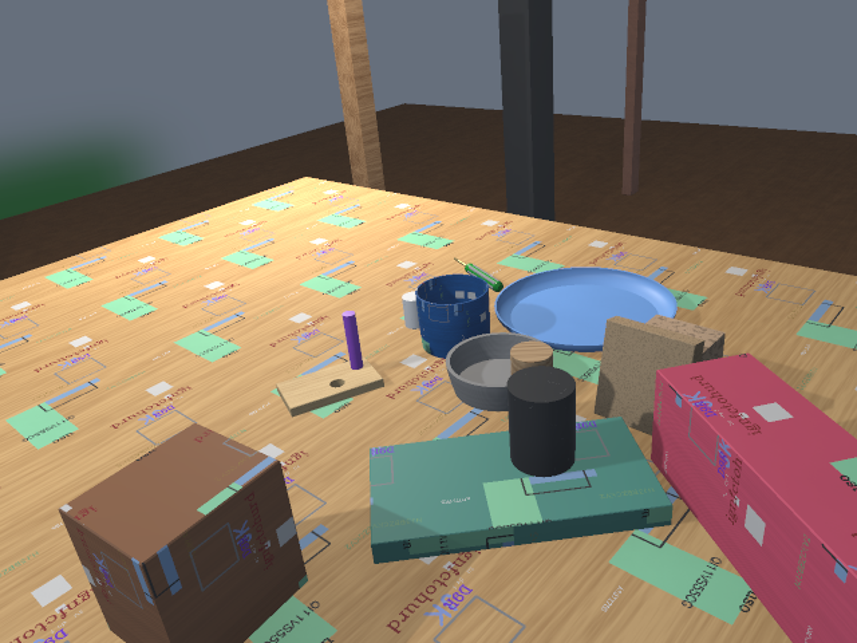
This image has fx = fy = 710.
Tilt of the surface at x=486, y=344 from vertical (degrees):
10
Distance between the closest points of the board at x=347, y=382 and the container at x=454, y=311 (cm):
5.7
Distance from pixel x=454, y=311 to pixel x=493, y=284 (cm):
15.1
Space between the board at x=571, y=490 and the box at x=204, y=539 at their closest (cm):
4.1
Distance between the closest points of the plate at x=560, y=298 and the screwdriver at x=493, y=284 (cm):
2.1
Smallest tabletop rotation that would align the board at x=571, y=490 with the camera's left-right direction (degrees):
5
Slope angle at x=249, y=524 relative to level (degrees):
90
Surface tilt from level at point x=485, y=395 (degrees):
79
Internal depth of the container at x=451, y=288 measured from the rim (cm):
5.3
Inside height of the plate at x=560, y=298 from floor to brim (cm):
1.4
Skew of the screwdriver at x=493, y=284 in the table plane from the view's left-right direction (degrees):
64
